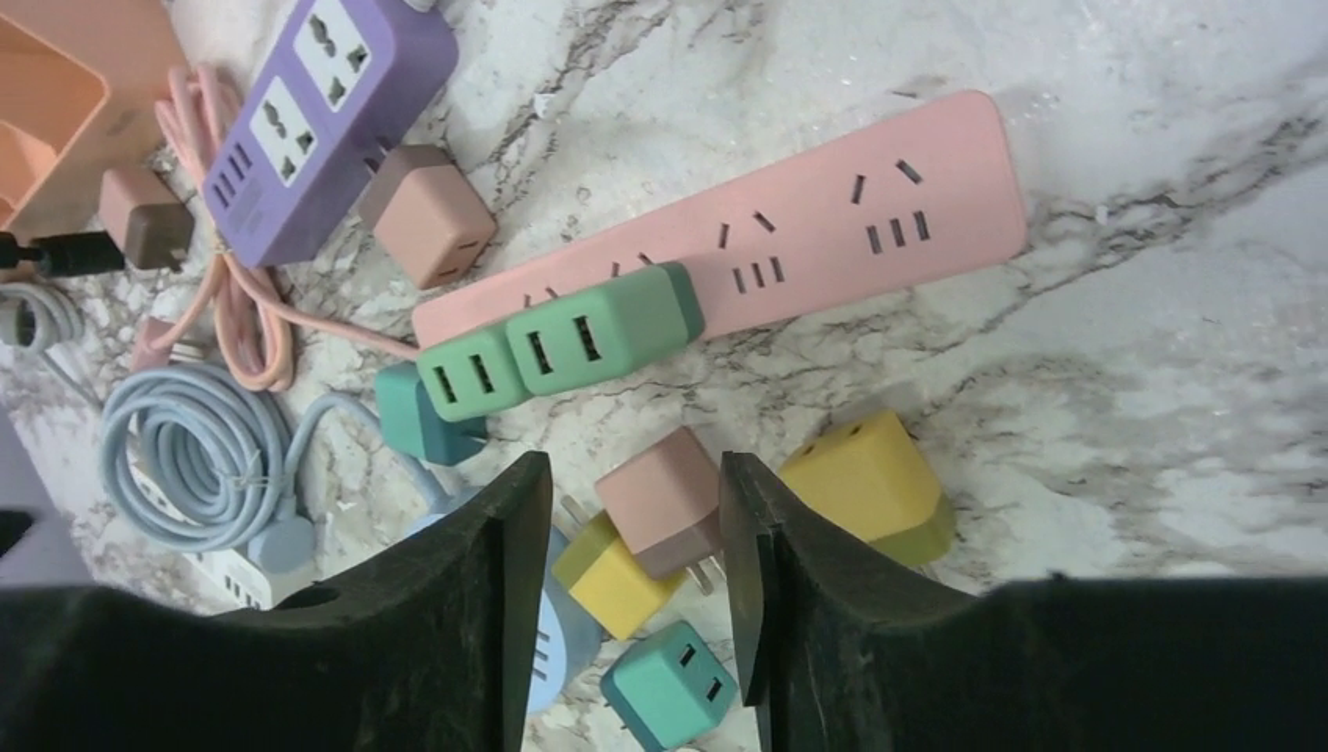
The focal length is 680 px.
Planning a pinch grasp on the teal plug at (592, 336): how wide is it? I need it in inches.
1.0 in.
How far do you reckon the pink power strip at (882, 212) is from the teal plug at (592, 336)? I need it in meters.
0.084 m.
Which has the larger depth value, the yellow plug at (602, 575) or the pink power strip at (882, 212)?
The yellow plug.
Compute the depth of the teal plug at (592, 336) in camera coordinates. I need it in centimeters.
18.3 cm.
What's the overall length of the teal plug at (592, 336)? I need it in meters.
0.057 m.
